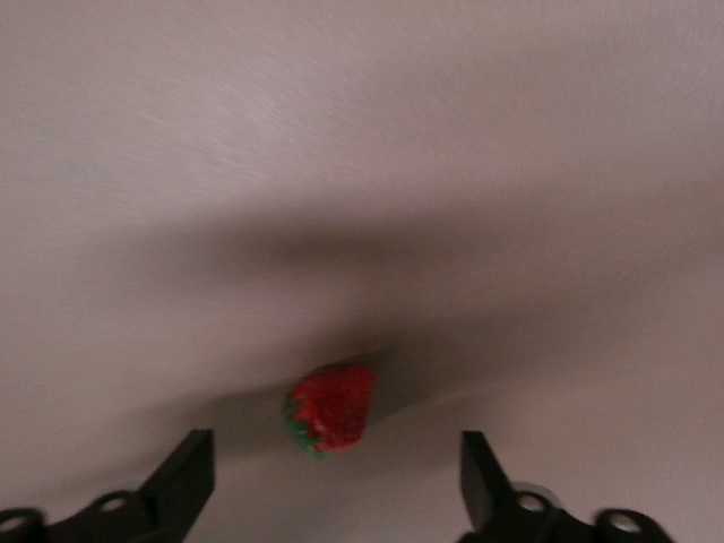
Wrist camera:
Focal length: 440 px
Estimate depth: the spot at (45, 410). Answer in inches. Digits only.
6.5
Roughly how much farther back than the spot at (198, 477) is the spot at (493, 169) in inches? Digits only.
1.4
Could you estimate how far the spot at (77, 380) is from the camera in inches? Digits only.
6.5
